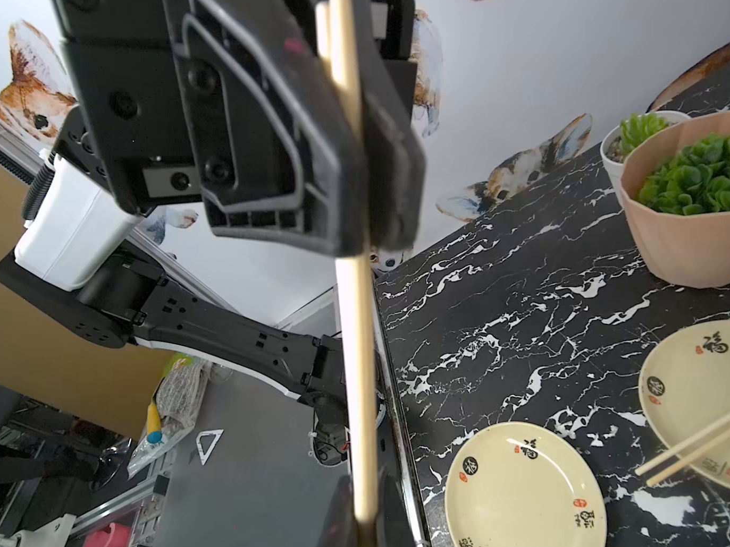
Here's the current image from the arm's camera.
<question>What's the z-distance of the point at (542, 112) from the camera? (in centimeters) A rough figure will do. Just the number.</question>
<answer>60</answer>
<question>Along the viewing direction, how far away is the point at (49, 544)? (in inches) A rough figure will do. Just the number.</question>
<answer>28</answer>
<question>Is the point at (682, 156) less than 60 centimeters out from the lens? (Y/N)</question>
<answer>Y</answer>
